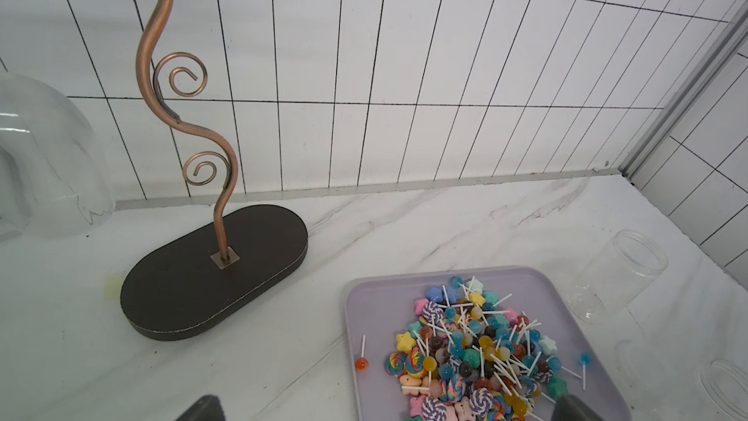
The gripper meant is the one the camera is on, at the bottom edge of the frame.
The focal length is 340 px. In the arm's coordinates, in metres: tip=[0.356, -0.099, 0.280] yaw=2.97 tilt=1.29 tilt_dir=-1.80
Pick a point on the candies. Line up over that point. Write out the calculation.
Candies: at (470, 369)
Where the gripper would land: below the picture
Offset right in the picture ≈ 0.139 m
Offset up in the picture ≈ 0.121 m
Picture right, in the arm's axes = (cos(yaw), sin(yaw)) = (cos(2.97), sin(2.97)) = (-0.985, 0.171)
Picture up, in the arm's axes = (-sin(yaw), cos(yaw)) = (-0.171, -0.985)
Move = offset right * picture right + offset up * picture up = 0.139 * (-0.985, 0.171) + 0.121 * (-0.171, -0.985) = (-0.158, -0.095) m
Target = tip + move = (0.356, -0.099) + (-0.158, -0.095) = (0.198, -0.194) m
Distance to move = sqrt((-0.158)^2 + (-0.095)^2) = 0.184 m
Already lined up (within 0.02 m)? 0.184 >= 0.02, so no
